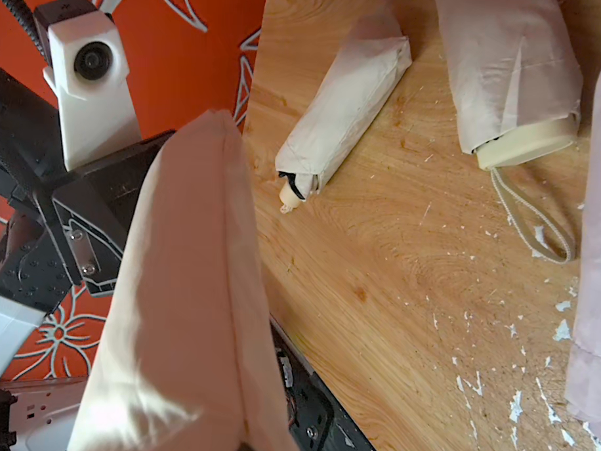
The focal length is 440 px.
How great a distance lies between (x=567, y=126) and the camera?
297mm

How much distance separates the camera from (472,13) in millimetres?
319

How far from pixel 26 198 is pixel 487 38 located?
0.322 metres

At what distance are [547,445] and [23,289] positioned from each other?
393 millimetres

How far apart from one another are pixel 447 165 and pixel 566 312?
5.20 inches

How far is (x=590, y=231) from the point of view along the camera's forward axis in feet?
0.861

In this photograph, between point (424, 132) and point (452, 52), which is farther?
point (424, 132)

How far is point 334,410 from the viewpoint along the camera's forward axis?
0.501 metres

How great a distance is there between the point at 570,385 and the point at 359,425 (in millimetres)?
241

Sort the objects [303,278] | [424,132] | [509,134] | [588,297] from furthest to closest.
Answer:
[303,278] > [424,132] > [509,134] > [588,297]

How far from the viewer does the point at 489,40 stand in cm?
31.1

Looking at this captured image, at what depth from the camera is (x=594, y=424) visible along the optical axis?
0.269 metres

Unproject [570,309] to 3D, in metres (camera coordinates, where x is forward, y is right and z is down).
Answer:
(0.315, 0.159, 0.050)

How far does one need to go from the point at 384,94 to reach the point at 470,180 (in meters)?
0.110

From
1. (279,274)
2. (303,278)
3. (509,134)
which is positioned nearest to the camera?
(509,134)

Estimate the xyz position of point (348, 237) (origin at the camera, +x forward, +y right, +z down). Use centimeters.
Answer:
(49.4, 4.5, 1.3)

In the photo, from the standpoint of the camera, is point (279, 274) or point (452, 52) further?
point (279, 274)

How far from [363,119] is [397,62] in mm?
58

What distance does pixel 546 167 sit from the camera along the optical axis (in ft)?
1.084

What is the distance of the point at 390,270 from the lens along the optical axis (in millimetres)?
440

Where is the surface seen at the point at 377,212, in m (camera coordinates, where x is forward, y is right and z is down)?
(0.458, 0.068, -0.011)

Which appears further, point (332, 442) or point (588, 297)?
point (332, 442)

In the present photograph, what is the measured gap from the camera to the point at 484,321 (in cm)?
36.1
